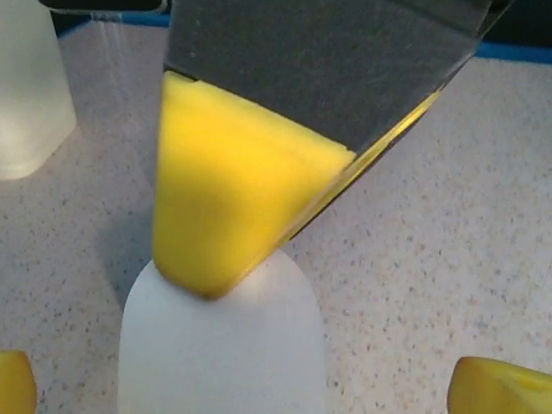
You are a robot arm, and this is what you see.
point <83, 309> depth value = 29.6 centimeters
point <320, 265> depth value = 32.4 centimeters
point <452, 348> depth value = 27.4 centimeters
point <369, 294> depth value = 30.5 centimeters
